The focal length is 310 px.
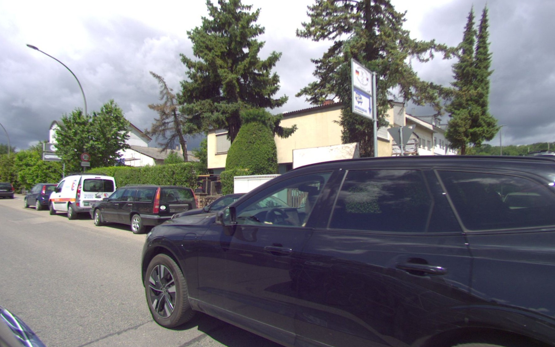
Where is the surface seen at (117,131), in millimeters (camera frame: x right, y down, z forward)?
(-11709, -2972, 22418)

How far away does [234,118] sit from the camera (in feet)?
52.5

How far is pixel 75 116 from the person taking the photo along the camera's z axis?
69.1 feet

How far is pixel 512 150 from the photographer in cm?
175

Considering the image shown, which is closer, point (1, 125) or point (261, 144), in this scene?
point (261, 144)

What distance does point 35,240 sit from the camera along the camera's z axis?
25.5 ft

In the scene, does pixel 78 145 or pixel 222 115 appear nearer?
pixel 222 115

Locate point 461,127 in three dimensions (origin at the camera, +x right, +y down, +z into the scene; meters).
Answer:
(10.67, -2.58, 18.47)

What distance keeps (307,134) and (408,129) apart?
11.6 meters

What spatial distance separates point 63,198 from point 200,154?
18255 millimetres

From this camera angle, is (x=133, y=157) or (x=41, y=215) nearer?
(x=41, y=215)

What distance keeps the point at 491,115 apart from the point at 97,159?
25.9m

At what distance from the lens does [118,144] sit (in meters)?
22.9

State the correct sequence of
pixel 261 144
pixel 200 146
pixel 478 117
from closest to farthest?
pixel 261 144 < pixel 478 117 < pixel 200 146

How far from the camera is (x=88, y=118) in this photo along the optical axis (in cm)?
2220

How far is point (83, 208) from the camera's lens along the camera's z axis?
12209 mm

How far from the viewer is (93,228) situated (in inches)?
399

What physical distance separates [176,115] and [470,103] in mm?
17400

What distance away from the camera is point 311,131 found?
20.7 metres

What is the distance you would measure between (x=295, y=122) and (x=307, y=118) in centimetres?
105

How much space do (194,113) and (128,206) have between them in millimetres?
6554

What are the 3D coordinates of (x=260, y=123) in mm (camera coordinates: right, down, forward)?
(-674, -1956, 12405)

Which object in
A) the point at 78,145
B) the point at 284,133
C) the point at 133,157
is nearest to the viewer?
the point at 284,133
